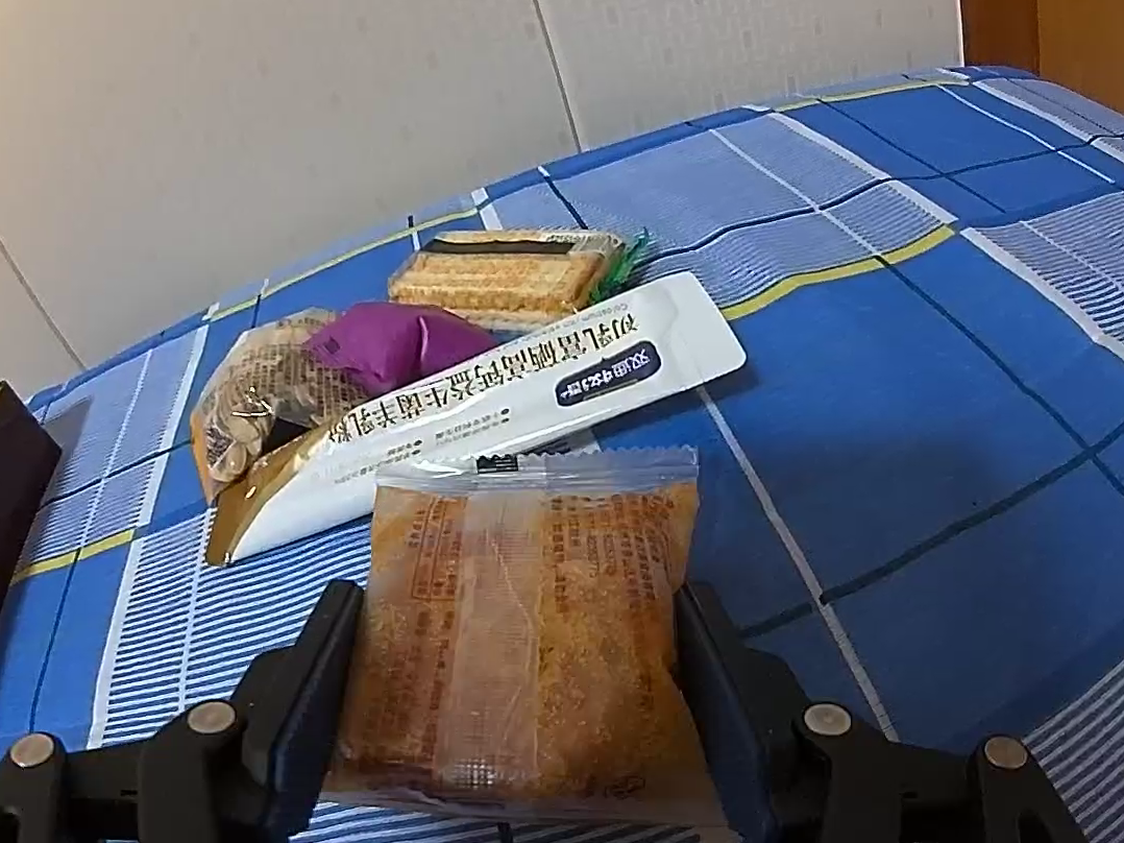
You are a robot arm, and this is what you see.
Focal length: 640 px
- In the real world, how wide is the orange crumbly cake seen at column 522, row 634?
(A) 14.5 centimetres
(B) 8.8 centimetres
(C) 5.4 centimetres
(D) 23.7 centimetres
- (C) 5.4 centimetres
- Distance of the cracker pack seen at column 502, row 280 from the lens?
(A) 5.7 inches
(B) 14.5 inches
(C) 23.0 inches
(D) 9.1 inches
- (D) 9.1 inches
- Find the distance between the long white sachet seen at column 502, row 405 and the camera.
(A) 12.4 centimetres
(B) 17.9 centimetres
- (B) 17.9 centimetres
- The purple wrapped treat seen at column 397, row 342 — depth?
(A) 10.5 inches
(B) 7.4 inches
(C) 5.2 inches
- (B) 7.4 inches
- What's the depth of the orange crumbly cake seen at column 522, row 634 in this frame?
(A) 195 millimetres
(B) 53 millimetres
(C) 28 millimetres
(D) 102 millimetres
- (D) 102 millimetres
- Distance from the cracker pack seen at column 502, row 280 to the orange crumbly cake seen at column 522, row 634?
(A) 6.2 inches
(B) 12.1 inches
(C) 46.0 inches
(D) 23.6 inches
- (A) 6.2 inches
